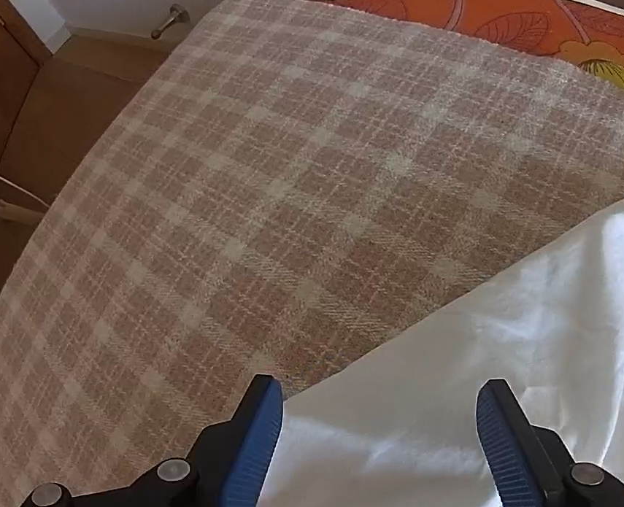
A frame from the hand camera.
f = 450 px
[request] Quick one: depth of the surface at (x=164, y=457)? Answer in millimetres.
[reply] roughly 190 millimetres
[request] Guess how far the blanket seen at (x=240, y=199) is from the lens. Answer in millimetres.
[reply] roughly 238 millimetres
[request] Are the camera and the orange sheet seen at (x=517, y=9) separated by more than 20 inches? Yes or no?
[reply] no
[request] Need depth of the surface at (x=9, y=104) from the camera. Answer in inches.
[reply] roughly 42.4 inches
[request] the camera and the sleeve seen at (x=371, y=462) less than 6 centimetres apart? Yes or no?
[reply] no
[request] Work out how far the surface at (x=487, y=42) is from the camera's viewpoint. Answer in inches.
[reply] roughly 9.3 inches
